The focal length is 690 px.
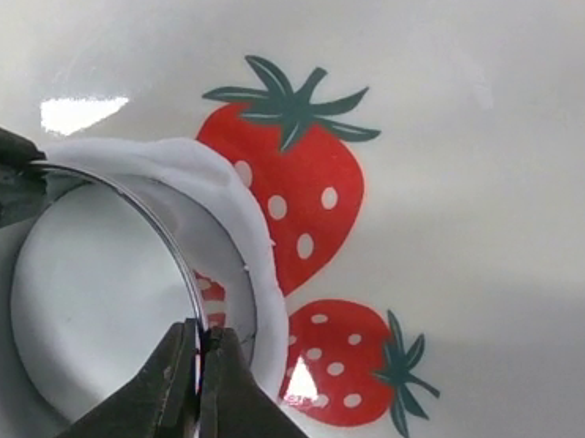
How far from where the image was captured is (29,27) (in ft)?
0.615

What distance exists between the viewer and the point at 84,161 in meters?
0.169

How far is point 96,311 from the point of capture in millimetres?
176

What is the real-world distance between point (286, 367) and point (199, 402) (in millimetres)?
72

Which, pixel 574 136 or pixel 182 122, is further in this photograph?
pixel 182 122

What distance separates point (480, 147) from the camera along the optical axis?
0.511 ft

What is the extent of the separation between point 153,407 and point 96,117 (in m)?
0.110

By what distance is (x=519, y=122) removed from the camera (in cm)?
15.3

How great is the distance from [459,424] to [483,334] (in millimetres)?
22

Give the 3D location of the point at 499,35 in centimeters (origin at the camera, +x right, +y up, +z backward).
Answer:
(4.4, 3.9, -15.3)

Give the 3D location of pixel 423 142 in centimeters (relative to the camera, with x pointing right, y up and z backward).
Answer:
(2.9, 1.7, -15.9)

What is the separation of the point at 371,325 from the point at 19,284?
95 mm

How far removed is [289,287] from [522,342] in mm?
55

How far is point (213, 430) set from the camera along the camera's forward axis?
8.6cm

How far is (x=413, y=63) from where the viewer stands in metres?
0.159

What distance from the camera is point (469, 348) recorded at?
159mm

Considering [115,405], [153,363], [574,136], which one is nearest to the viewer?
[115,405]

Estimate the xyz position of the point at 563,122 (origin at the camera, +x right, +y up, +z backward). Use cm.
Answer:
(5.7, 2.0, -15.1)

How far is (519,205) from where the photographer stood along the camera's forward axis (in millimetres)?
154

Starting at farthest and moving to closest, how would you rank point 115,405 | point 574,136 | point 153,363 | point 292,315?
point 292,315 → point 574,136 → point 153,363 → point 115,405

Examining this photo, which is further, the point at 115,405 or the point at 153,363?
the point at 153,363

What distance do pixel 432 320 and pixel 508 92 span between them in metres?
0.053

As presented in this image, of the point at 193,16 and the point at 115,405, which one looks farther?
the point at 193,16
